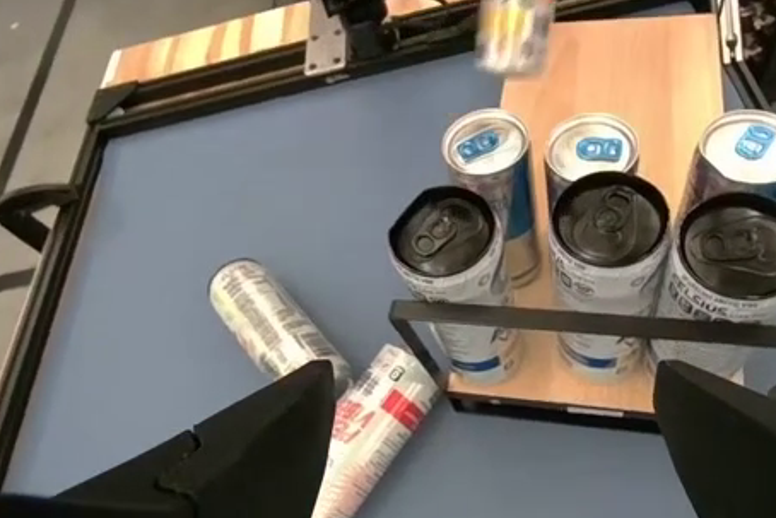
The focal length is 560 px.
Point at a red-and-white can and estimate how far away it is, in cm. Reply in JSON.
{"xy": [383, 406], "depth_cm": 39.9}
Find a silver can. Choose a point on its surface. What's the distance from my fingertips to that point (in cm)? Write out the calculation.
Where the fingertips would meet: pixel (496, 383), depth ~ 11.0 cm
Silver can: pixel (274, 329), depth ~ 44.9 cm
Forward = object depth - fingertip depth = 44.9 - 11.0 = 33.9 cm
Right of the fingertips ~ -14.8 cm
Down from the fingertips ~ 1.5 cm
Total distance = sqrt(forward**2 + right**2 + down**2) = sqrt(33.9**2 + (-14.8)**2 + 1.5**2) = 37.0 cm
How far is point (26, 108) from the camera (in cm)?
232.1
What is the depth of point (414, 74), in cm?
66.3
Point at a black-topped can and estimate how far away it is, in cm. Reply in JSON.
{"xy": [740, 257], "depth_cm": 24.6}
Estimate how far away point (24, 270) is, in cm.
186.2
